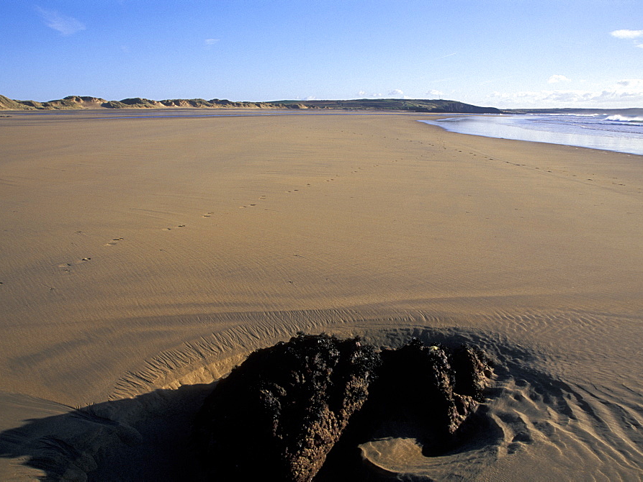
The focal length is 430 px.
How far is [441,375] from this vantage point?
2.62 metres

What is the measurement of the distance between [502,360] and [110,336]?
296 cm

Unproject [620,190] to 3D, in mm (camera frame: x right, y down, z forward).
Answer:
(5922, -1008, 8687)

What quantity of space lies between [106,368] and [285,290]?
5.49 feet

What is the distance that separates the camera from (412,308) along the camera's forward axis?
3.81 meters

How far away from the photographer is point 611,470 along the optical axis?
220cm

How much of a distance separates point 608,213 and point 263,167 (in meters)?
6.75

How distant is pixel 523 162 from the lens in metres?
12.2

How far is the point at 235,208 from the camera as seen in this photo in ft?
21.7

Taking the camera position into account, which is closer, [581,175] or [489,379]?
[489,379]

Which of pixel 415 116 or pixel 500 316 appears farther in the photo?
pixel 415 116

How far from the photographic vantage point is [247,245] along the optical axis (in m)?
5.08

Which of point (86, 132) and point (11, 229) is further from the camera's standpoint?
point (86, 132)

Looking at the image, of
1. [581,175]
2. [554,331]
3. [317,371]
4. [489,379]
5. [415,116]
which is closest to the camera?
[317,371]

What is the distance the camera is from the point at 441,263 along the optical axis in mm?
4738

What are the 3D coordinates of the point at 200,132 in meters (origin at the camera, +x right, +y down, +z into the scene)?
(-5.61, -5.02, 19.64)

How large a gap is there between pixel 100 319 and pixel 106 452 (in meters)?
1.46

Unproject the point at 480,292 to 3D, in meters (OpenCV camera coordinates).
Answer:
(1.51, 0.49, 4.12)

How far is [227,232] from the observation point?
5.49m

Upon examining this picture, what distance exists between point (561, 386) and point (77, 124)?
2896 centimetres

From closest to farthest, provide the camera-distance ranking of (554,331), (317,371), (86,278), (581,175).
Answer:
1. (317,371)
2. (554,331)
3. (86,278)
4. (581,175)

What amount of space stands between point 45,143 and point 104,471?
1499 centimetres

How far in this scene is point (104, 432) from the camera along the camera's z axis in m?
2.38
